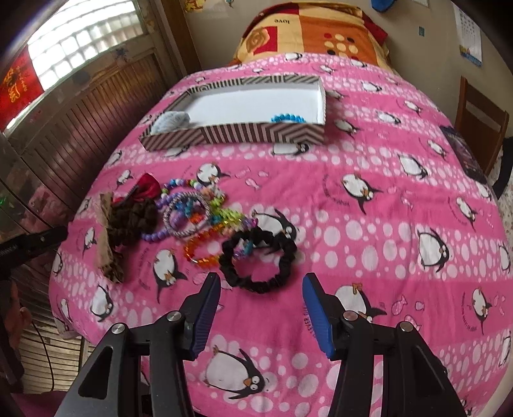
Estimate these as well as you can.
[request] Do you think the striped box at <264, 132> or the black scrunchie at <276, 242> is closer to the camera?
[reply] Comparing the striped box at <264, 132> with the black scrunchie at <276, 242>, the nearer to the camera is the black scrunchie.
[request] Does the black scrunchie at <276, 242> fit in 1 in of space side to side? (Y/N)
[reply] N.
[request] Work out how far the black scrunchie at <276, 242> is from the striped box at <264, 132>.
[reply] The Euclidean distance from the black scrunchie at <276, 242> to the striped box at <264, 132> measures 16.3 cm.
